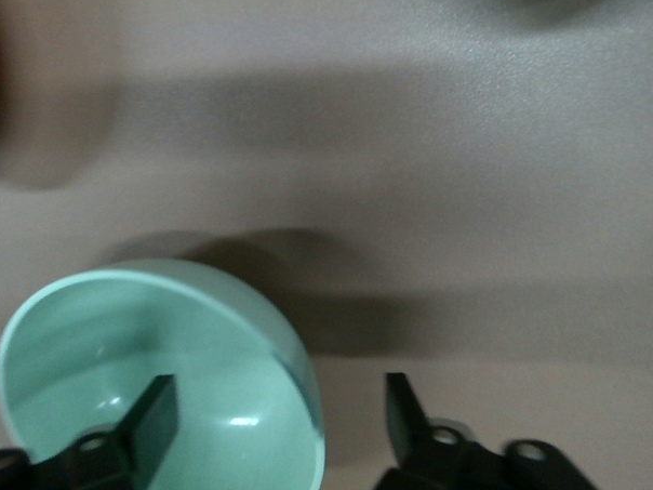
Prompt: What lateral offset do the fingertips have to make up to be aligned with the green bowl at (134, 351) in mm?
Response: Best guess: 78 mm left.

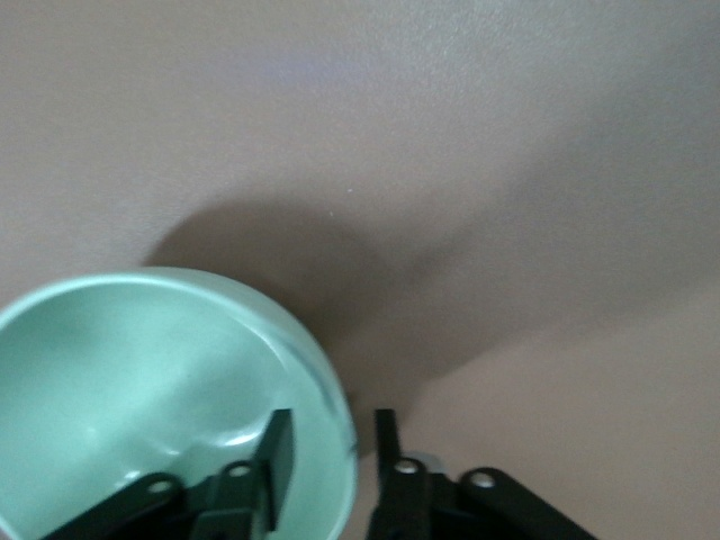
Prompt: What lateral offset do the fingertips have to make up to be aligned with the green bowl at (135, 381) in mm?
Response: Best guess: 88 mm left.

